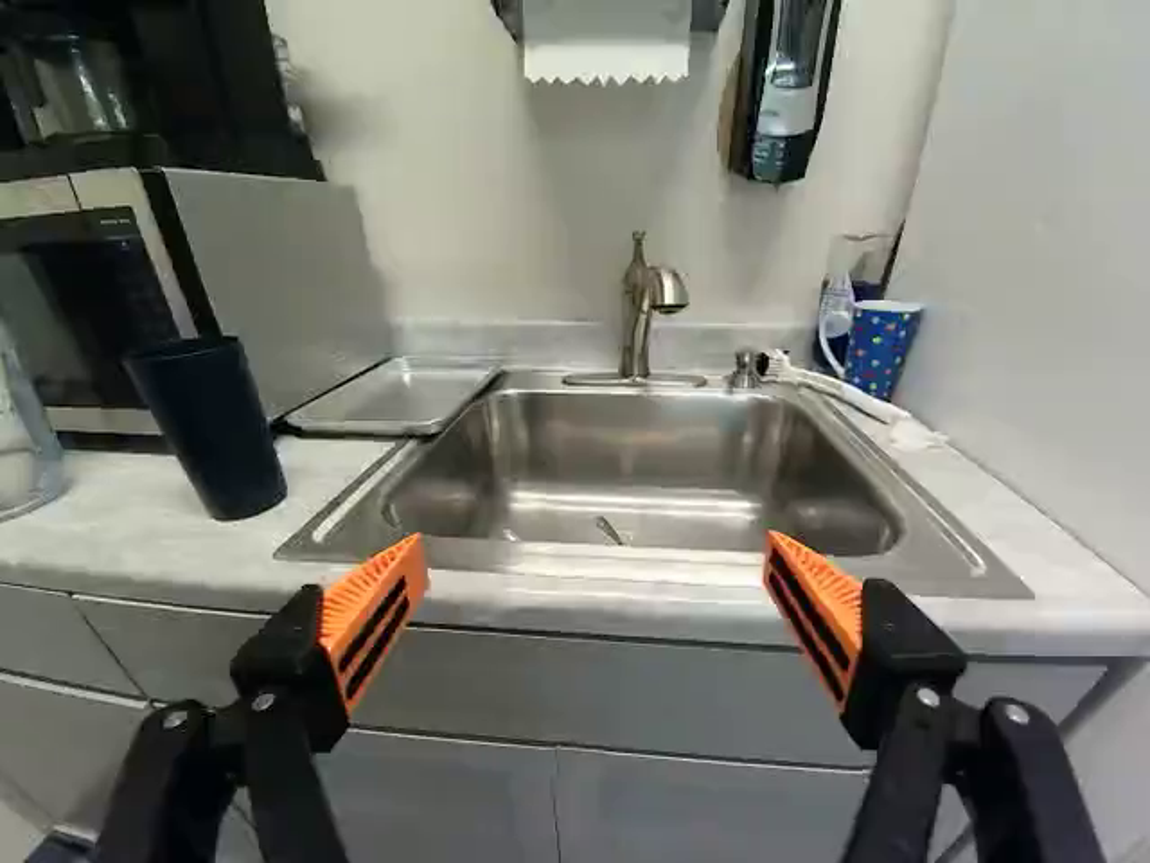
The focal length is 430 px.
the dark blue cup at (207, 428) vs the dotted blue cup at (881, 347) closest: dark blue cup
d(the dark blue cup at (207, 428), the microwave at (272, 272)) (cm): 27.7
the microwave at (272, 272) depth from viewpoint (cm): 55.0
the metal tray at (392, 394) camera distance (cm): 72.6
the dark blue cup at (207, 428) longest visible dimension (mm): 182
